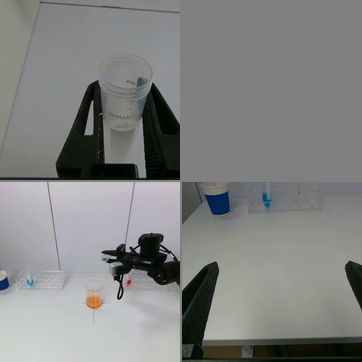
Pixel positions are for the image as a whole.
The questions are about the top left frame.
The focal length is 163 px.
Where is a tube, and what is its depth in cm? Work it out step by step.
Location: (125, 75)
Endpoints: (119, 131), (128, 54)
Apparent size = √((128 − 119)² + (131 − 54)²) = 78 px
Actual size ≈ 7.5 cm
Distance = focal length × actual size ÷ apparent size = 163 × 7.5 ÷ 78 = 15.7 cm
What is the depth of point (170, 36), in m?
0.366
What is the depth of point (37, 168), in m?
0.301
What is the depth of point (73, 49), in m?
0.358
